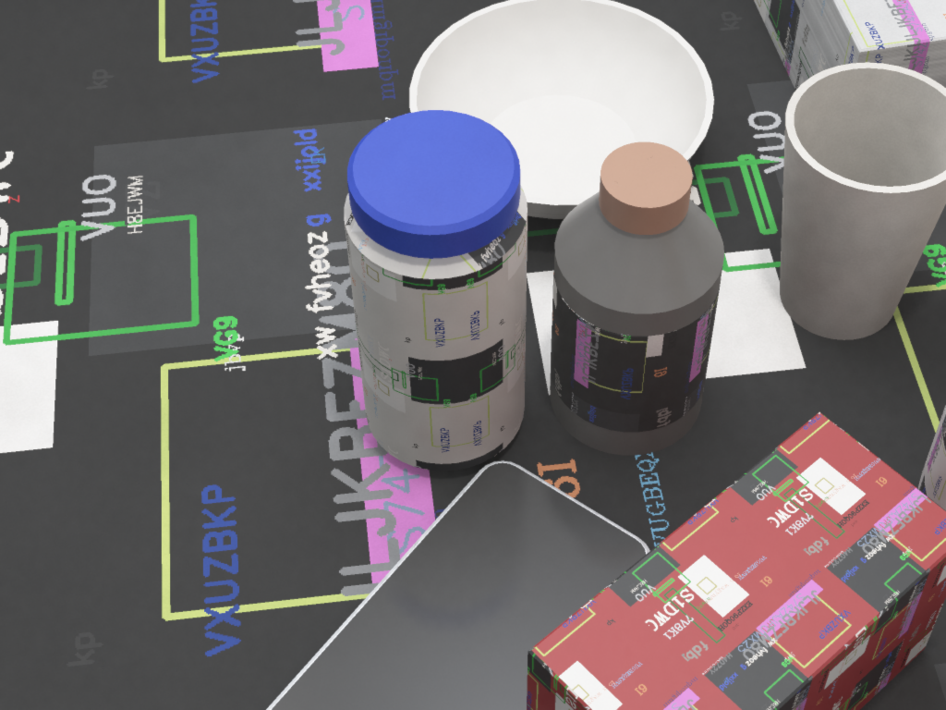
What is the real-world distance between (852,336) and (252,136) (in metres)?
0.271

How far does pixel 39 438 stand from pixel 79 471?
23mm

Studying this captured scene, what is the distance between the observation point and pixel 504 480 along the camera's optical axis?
0.606 m

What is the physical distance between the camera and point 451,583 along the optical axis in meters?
0.580

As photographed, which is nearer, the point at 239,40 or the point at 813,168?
the point at 813,168

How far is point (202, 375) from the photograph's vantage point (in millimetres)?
648

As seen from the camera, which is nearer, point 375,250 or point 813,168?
point 375,250

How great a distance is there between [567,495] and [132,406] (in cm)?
17.2

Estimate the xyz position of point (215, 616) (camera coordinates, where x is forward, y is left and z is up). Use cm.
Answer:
(58.3, 9.0, -9.1)

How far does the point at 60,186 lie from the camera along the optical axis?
0.712m

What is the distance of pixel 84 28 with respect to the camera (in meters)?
0.775

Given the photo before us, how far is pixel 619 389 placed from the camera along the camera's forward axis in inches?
23.28

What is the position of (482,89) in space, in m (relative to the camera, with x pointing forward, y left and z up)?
(0.729, -0.004, 0.116)

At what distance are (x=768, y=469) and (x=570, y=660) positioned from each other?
0.093 meters

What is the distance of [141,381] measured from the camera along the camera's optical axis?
2.124ft

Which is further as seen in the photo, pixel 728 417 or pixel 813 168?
pixel 728 417

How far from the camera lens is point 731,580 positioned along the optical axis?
19.74 inches

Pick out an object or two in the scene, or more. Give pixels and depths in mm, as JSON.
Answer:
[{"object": "cup", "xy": [848, 222], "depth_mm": 593}, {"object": "jar", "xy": [439, 287], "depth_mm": 530}]
